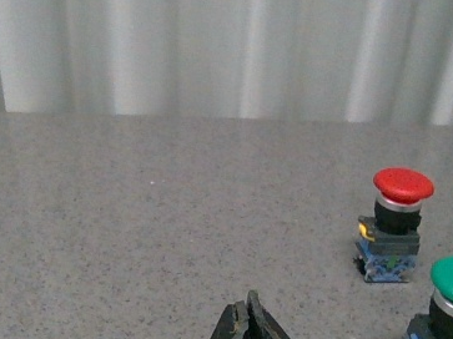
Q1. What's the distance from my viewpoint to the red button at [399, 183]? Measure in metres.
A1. 0.322

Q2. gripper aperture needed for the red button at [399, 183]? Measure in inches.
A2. 1.4

